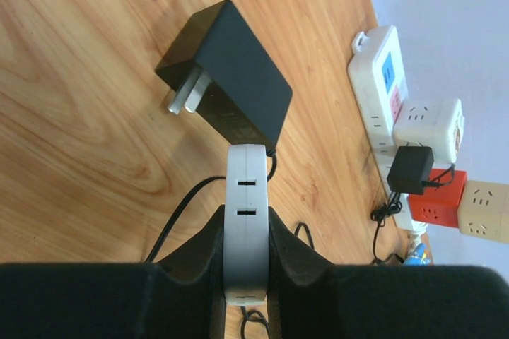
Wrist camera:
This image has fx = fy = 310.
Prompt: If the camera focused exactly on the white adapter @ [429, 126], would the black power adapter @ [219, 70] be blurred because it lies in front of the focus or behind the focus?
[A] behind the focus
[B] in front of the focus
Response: B

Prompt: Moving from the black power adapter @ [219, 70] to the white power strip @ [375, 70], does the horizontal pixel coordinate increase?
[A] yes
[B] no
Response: A

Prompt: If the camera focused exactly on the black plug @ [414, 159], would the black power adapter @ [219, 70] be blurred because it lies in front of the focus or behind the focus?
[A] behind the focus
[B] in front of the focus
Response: B

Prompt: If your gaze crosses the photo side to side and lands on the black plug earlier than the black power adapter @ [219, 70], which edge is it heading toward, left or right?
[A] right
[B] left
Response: B

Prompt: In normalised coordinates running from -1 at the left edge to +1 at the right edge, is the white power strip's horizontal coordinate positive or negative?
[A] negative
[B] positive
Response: B

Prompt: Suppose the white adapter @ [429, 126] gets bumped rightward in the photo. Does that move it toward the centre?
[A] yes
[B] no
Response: B

